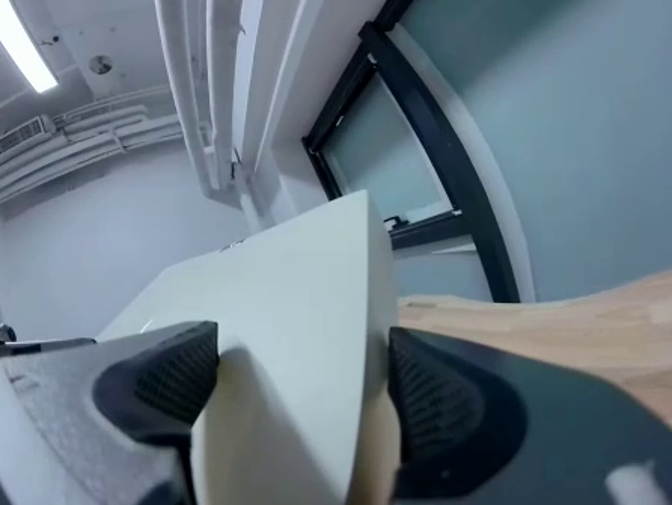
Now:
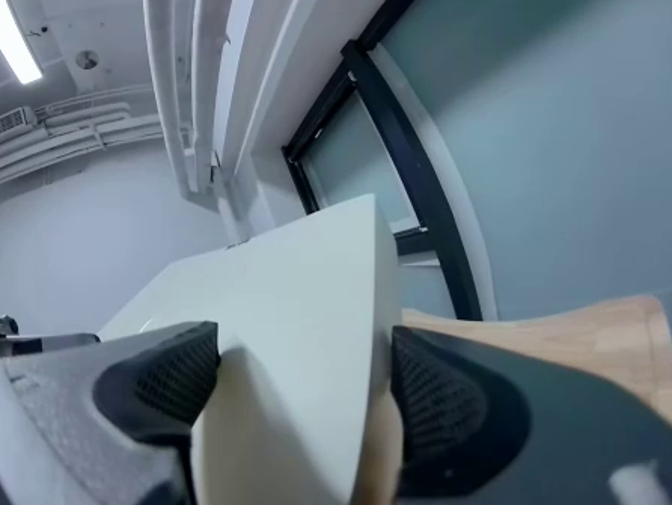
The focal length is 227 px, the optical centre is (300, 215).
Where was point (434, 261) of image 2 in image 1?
[470, 246]
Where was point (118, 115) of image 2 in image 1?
[136, 118]
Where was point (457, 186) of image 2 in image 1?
[489, 165]
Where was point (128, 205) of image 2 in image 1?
[151, 207]
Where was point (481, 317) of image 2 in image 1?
[519, 300]
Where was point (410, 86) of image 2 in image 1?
[433, 65]
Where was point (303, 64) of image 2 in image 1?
[321, 50]
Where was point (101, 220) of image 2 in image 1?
[125, 223]
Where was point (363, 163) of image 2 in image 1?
[388, 149]
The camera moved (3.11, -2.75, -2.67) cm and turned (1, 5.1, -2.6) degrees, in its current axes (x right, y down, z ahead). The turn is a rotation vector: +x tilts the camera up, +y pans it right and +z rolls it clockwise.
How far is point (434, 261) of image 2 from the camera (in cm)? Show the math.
Match in image 1: (470, 246)
Lens distortion: too large to triangulate
Depth by eye ≈ 91.7 cm
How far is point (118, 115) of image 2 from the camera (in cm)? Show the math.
Match in image 1: (136, 118)
Lens distortion: too large to triangulate
Depth by eye ≈ 189.2 cm
